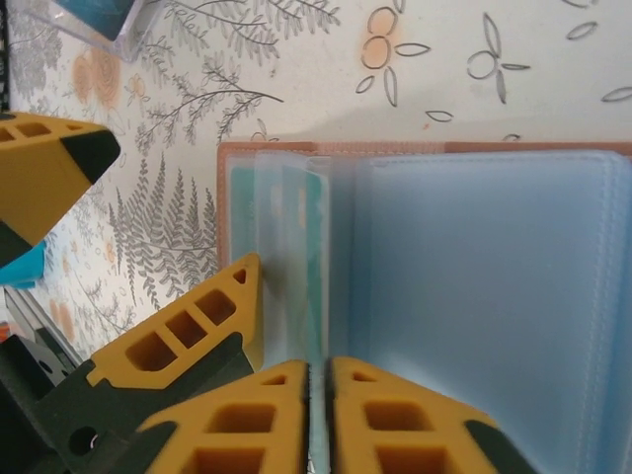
Would you say point (506, 214) or point (298, 209) is farther from the camera? Tell me briefly. point (298, 209)
What distance separates point (513, 40) from the camera? Tell me briefly. Estimated at 3.5 in.
How much is the distance from the open card holder at (474, 297) to point (559, 409)? Tell me briefly. 1.2 in or so.
What's the distance to the open card holder at (474, 297) from the camera position? Tell me briefly. About 3.9 in from the camera.
which of point (559, 409) and point (51, 241) does the camera see from farther away
Tell me briefly. The farther one is point (51, 241).
How far apart are point (51, 241) and point (298, 209) in real space, point to point? Tell me briefly. The distance is about 13.9 in.
Depth estimate for point (451, 248), please. Tell me briefly. 4.0 in, roughly.
How far does the camera sit from point (423, 124)? Tell me briefly. About 4.2 in from the camera.
